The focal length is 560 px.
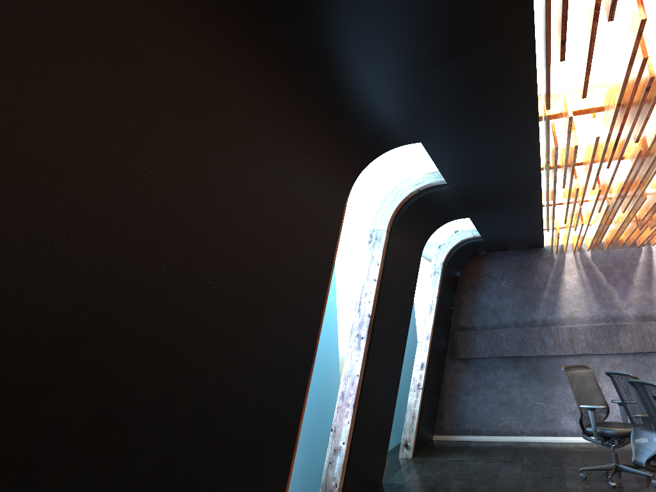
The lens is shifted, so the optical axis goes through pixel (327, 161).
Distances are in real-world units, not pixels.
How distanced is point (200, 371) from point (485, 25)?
2268 millimetres

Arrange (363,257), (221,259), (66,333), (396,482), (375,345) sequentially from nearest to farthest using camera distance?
(66,333) → (221,259) → (375,345) → (396,482) → (363,257)

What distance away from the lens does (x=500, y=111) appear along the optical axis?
12.7ft

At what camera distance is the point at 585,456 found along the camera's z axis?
7.69 meters

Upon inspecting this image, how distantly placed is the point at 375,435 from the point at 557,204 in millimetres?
3418

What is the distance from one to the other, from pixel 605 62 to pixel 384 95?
2011mm

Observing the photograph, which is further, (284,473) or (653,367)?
(653,367)

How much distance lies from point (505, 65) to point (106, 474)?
283 cm

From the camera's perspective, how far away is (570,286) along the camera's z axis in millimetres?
9453

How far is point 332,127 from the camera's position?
12.2 feet

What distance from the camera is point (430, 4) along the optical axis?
104 inches

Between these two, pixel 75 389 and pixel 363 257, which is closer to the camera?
pixel 75 389

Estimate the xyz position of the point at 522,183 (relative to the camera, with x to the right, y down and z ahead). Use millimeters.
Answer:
(1954, 219, 5647)

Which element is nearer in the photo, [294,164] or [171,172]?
[171,172]

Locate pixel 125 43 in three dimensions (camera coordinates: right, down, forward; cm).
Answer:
(-77, -45, 214)

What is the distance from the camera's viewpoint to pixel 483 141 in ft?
14.6

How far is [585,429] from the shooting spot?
6.46 meters

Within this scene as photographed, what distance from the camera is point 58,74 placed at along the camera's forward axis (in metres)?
1.89

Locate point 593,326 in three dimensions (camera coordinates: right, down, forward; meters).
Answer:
(4.32, 2.68, 9.15)

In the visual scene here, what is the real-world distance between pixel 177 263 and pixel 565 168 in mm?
3516

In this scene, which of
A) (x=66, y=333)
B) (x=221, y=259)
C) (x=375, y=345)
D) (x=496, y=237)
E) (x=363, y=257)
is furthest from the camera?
(x=363, y=257)

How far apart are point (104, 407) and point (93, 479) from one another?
11.1 inches

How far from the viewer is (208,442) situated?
2993 millimetres
